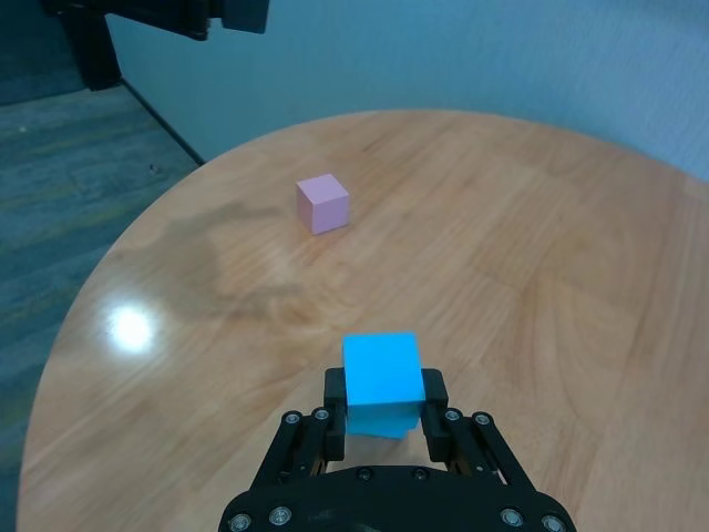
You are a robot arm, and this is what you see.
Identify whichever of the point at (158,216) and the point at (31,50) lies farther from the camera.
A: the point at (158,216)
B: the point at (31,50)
B
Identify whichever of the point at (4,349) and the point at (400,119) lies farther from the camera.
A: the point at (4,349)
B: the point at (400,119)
A
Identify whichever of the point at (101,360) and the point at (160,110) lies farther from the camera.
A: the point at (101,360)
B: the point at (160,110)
B
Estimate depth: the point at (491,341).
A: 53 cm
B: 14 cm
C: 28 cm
C
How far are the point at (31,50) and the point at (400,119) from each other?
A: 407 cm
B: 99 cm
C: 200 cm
C
